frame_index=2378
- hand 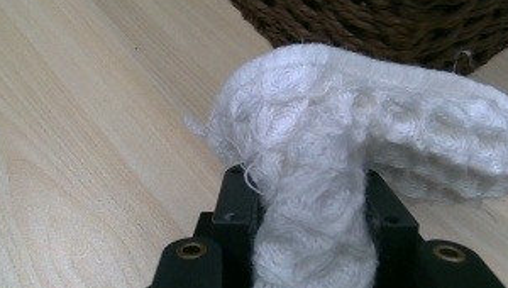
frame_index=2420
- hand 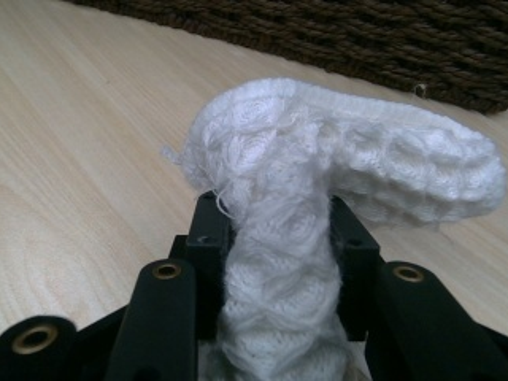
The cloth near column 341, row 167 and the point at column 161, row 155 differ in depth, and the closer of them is the cloth near column 341, row 167.
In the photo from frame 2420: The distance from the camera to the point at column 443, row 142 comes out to 9.1 centimetres.
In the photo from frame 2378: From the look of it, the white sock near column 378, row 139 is 8.6 centimetres from the camera.
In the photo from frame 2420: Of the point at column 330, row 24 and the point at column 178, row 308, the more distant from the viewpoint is the point at column 330, row 24.
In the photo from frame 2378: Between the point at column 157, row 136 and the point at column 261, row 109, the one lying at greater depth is the point at column 157, row 136.
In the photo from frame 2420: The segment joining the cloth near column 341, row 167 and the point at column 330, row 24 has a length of 12.2 centimetres.
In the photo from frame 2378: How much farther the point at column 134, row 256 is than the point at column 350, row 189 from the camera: 6.3 centimetres.
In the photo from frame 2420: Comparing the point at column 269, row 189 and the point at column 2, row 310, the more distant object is the point at column 2, row 310.
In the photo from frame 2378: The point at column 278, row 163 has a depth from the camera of 8.2 centimetres.
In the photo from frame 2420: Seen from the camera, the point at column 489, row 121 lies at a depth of 19.2 centimetres.
